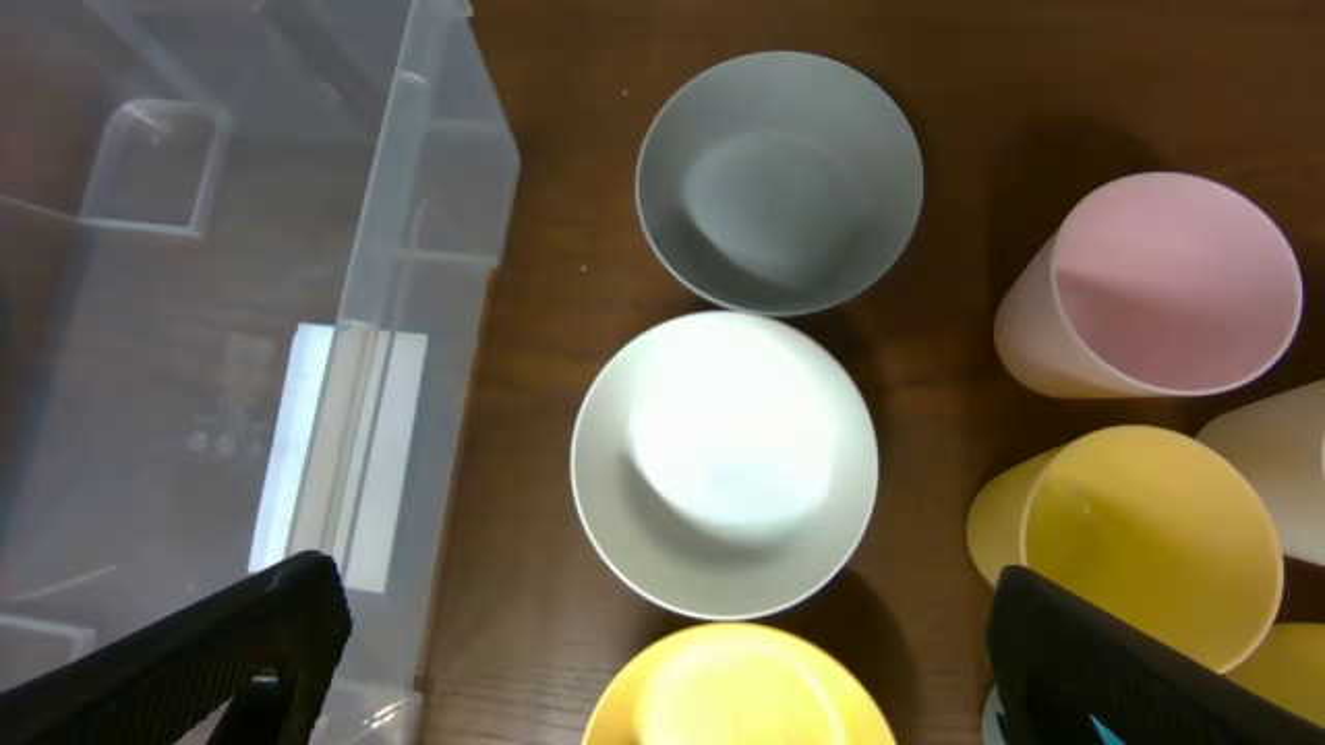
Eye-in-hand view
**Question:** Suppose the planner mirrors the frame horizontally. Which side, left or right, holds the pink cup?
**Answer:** left

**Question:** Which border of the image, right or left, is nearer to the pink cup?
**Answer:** right

